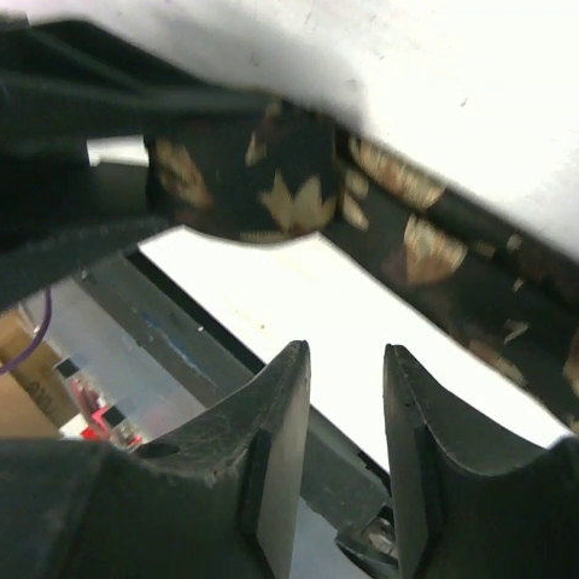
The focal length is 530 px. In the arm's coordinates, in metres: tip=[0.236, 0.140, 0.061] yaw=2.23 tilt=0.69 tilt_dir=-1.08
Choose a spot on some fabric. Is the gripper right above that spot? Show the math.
Fabric: at (268, 180)
Where the gripper would land: (418, 283)
Gap right in the picture ≈ -0.042 m
Gap up in the picture ≈ 0.032 m
Picture right, in the arm's axes = (cos(yaw), sin(yaw)) = (cos(2.23), sin(2.23)) = (-0.612, 0.790)
Picture up, in the arm's axes = (-sin(yaw), cos(yaw)) = (-0.790, -0.612)
Move = gap right * picture right + gap up * picture up = -0.042 * (-0.612, 0.790) + 0.032 * (-0.790, -0.612) = (0.000, -0.053) m
Goal = tip + move = (0.236, 0.140) + (0.000, -0.053) = (0.236, 0.087) m
Length of the move = sqrt(0.000^2 + (-0.053)^2) = 0.053 m
Lined up (within 0.02 m)? 0.053 >= 0.02, so no
